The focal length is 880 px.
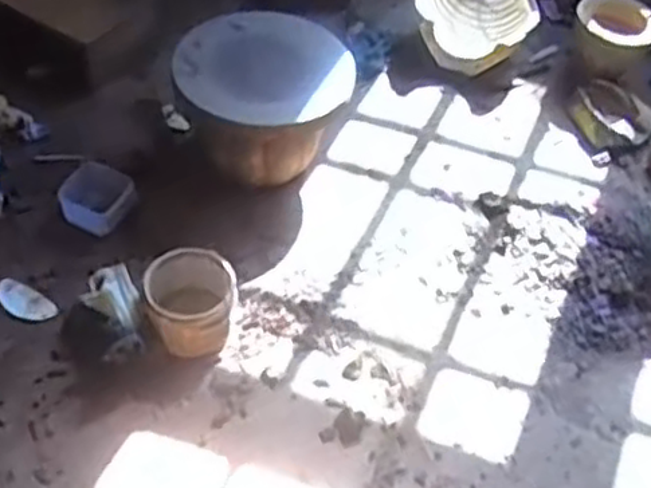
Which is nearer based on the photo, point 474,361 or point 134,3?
point 474,361

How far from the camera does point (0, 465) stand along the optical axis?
5.009 ft

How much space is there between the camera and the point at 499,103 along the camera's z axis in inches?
89.92

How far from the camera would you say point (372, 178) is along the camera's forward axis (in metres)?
2.08

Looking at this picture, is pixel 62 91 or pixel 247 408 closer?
pixel 247 408

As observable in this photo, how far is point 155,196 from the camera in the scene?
77.50 inches

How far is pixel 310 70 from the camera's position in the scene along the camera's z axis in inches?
75.53

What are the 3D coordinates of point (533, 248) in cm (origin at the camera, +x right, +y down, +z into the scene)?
(45.6, 1.0, 194.2)

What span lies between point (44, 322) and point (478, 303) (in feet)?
2.91

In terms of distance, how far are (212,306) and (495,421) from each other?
1.929ft

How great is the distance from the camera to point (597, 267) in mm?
1884

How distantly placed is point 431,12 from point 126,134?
2.873 ft

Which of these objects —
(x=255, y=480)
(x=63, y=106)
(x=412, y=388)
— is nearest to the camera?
(x=255, y=480)

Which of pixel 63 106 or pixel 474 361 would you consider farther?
pixel 63 106

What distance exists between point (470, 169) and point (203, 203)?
652 mm

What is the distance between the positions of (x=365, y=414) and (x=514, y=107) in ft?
3.28

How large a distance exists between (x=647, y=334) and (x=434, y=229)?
1.616 feet

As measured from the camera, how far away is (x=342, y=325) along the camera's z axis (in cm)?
178.4

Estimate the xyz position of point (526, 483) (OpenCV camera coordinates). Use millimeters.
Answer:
(365, 435, 1607)

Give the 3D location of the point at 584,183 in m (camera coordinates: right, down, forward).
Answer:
(0.628, -0.148, 2.152)

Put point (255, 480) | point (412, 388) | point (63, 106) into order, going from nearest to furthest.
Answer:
point (255, 480), point (412, 388), point (63, 106)

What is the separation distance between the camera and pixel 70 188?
183.9cm

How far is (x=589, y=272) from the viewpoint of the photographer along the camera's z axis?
1.88 meters
